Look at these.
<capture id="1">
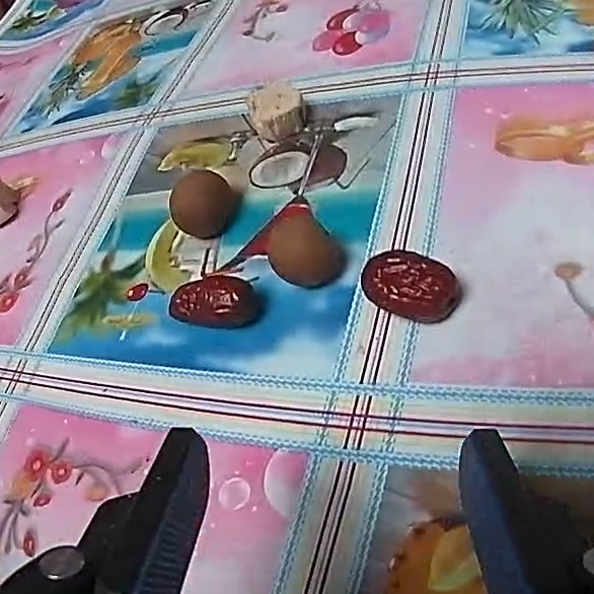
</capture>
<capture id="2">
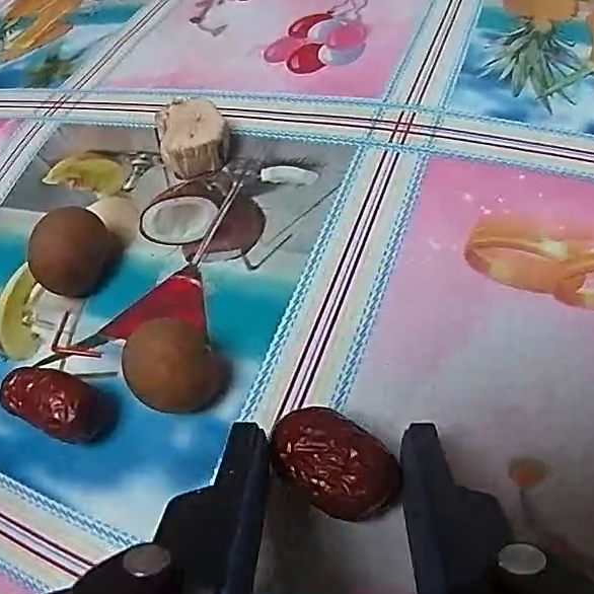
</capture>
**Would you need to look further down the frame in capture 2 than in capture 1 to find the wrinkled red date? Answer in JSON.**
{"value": "yes"}

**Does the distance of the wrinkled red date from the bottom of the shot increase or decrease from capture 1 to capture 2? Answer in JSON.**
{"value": "decrease"}

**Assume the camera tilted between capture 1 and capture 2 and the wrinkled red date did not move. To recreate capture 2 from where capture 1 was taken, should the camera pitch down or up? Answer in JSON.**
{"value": "up"}

